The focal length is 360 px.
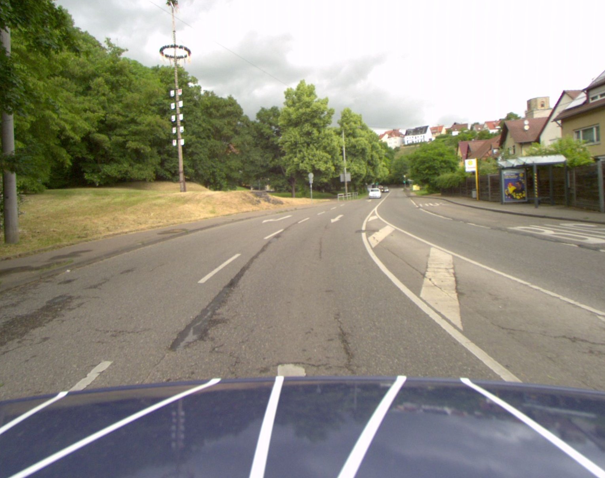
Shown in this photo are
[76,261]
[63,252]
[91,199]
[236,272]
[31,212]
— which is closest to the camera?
[236,272]

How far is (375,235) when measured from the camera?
12695 millimetres

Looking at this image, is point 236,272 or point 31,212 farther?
point 31,212

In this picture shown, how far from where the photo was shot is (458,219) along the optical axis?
1835cm

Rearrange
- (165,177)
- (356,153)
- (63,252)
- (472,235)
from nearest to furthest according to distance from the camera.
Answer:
(63,252) < (472,235) < (165,177) < (356,153)

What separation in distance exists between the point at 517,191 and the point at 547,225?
10.1m

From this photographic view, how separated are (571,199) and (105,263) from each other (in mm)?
20986

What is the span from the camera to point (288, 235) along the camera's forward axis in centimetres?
1391

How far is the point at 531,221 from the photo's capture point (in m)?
15.6

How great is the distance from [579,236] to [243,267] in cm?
1004

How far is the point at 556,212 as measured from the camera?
17.2 metres

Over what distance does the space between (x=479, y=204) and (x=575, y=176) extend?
847 centimetres

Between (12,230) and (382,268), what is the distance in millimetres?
9947

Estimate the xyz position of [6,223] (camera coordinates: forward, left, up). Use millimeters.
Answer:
(9483, 8228, 402)

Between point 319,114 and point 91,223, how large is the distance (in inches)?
1331

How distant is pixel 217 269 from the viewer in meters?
8.06

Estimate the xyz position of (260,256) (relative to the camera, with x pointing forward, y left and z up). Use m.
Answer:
(9.65, 1.17, -0.43)

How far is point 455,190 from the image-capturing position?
136ft

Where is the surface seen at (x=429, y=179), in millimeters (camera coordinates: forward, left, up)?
(52068, -17898, 8656)

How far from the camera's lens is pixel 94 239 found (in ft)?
39.1

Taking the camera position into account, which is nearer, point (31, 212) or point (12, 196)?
point (12, 196)

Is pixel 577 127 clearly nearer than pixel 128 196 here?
No

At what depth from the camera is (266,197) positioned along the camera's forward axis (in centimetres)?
3062
